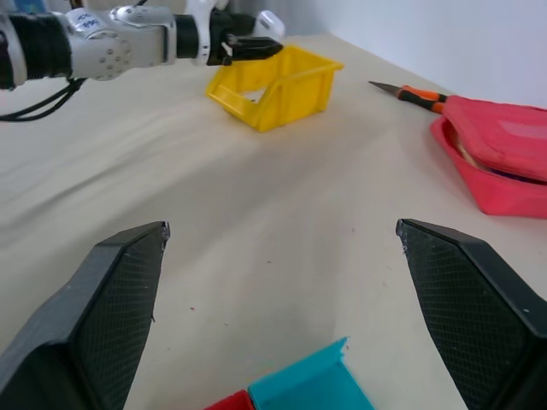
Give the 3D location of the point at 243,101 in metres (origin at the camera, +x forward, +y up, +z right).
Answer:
(0.473, 0.145, -0.036)

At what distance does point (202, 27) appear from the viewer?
0.380 meters

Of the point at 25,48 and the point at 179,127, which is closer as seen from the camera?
the point at 25,48

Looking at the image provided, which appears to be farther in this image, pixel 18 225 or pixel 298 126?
pixel 298 126

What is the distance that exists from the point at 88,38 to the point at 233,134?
20.9 centimetres

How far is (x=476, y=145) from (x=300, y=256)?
270 mm

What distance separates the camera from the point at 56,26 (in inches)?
11.67

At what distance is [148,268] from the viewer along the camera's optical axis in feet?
0.279

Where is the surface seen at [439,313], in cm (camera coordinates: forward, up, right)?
(8.0, -2.6, 4.1)

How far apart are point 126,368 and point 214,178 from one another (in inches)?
13.15

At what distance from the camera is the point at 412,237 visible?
3.80 inches

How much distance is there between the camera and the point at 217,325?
0.844ft

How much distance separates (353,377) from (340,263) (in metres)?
0.110

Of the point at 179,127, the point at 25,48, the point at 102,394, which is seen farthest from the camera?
the point at 179,127

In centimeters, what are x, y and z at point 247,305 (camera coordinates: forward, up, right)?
(27.3, -8.1, -1.7)

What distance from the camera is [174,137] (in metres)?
0.460

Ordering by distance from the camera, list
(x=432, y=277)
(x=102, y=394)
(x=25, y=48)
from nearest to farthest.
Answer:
1. (x=102, y=394)
2. (x=432, y=277)
3. (x=25, y=48)

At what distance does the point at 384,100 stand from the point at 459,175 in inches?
8.99

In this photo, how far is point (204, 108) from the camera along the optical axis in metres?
0.529

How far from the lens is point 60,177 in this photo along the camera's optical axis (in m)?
0.383

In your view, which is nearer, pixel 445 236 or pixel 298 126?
pixel 445 236

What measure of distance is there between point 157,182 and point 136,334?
32.9cm

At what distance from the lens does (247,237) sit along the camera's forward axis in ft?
1.082
